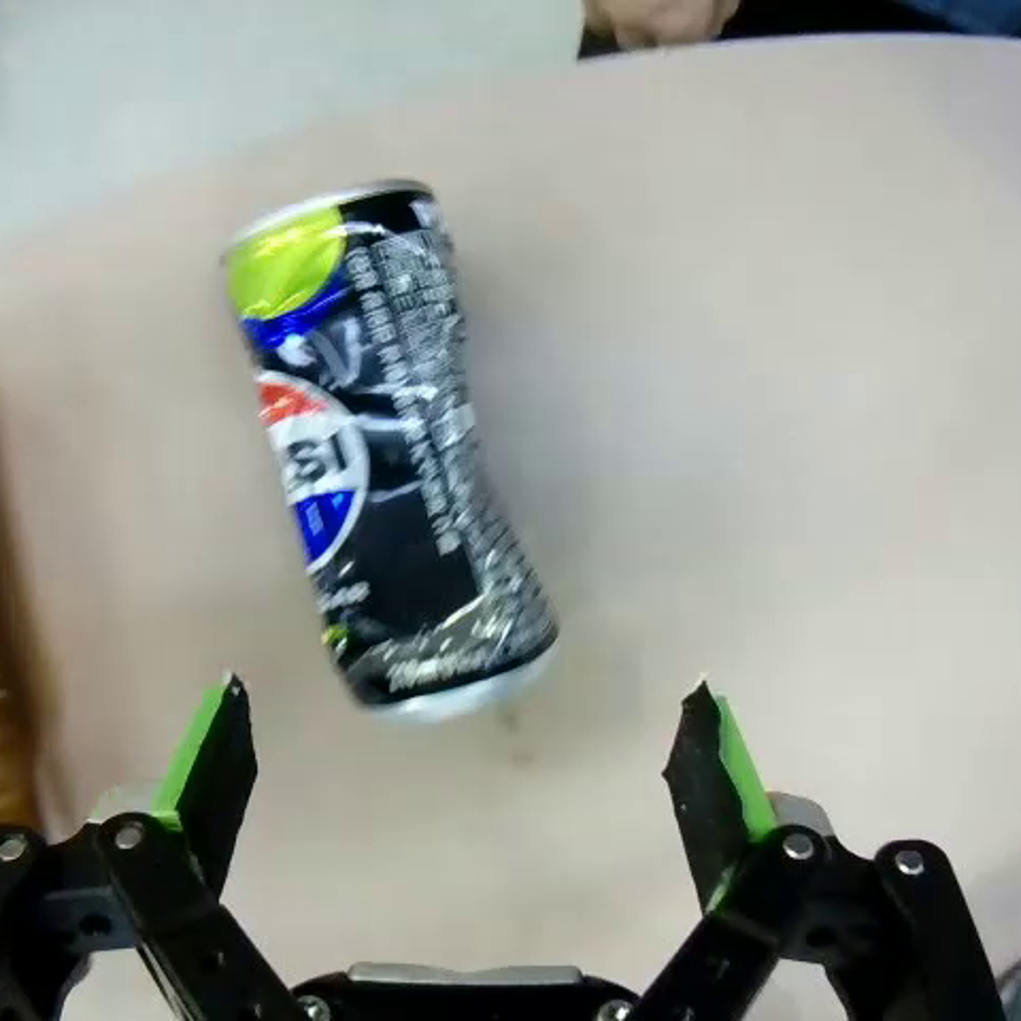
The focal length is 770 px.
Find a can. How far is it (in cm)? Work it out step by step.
Position in the image: (383, 447)
Edge pixels: (319, 199), (462, 713)
Size in the image = √((462 - 319)² + (713 - 199)²) = 534 px
Real size ≈ 10.9 cm
Depth = focal length × real size / size in the image = 770 × 10.9 / 534 = 15.7 cm
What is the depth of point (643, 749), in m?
0.205
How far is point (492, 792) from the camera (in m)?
0.211
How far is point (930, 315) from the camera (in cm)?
17.9
